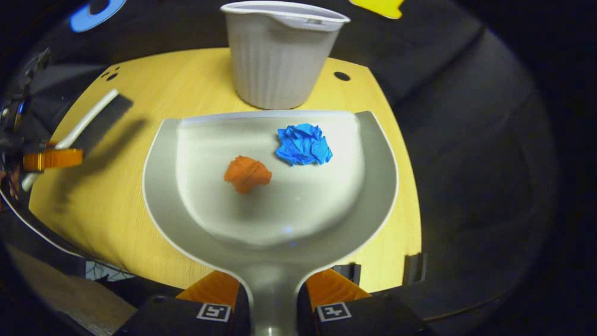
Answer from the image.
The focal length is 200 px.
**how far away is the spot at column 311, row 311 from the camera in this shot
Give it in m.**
It's about 0.068 metres away.

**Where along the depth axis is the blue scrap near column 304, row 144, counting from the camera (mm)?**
About 182 millimetres from the camera.

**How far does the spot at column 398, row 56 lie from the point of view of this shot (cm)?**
Roughly 47.4 centimetres.

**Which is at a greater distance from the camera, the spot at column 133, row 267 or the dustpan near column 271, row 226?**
The farther one is the spot at column 133, row 267.

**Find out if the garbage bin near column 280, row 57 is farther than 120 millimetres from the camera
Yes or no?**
yes

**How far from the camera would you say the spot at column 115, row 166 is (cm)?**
I'd estimate 25.2 centimetres.

